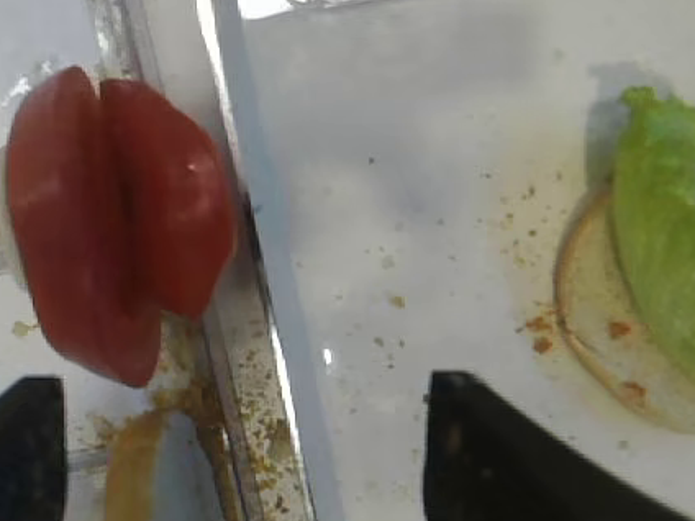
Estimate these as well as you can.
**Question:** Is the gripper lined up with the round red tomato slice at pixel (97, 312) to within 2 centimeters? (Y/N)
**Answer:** N.

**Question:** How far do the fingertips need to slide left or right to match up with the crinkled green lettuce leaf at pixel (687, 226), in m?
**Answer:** 0.120 to the right

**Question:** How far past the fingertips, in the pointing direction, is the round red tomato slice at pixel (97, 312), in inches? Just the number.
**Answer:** 2.5

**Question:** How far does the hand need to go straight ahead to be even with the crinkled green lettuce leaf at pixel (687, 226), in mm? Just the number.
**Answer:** 100

